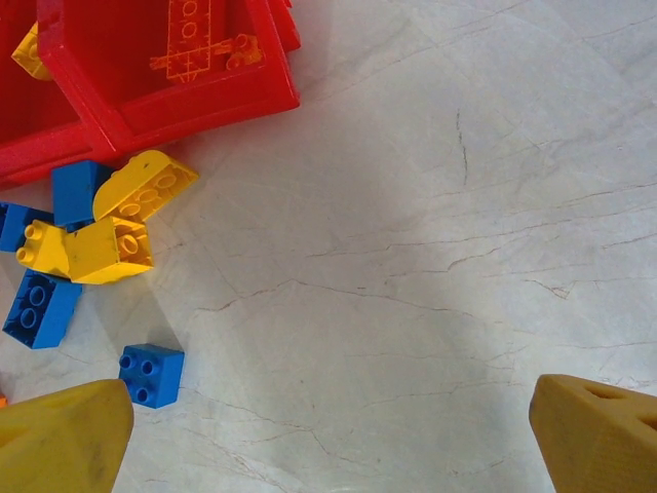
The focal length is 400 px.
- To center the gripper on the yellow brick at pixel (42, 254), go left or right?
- That's left.
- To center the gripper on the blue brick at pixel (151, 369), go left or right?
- That's left.
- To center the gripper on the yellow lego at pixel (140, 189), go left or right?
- That's left.
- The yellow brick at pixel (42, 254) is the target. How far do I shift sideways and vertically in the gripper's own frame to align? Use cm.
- The alignment correction needed for the yellow brick at pixel (42, 254) in the tool frame is 18.9 centimetres to the left and 4.9 centimetres down.
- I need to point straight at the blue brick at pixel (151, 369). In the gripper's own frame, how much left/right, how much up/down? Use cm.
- In the gripper frame, pointing the fingers straight at the blue brick at pixel (151, 369) calls for a shift of 10.5 centimetres to the left and 9.8 centimetres down.
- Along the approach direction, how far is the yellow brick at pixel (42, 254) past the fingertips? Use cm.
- The yellow brick at pixel (42, 254) is 16.8 centimetres ahead.
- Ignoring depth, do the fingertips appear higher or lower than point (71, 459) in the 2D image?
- The fingertips are higher in the 2D image.
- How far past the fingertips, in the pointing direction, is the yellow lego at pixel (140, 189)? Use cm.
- That'd be 17.6 centimetres.
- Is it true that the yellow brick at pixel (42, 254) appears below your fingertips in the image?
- No.
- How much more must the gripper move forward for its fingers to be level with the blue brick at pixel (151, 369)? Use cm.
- 11.5 centimetres or so.
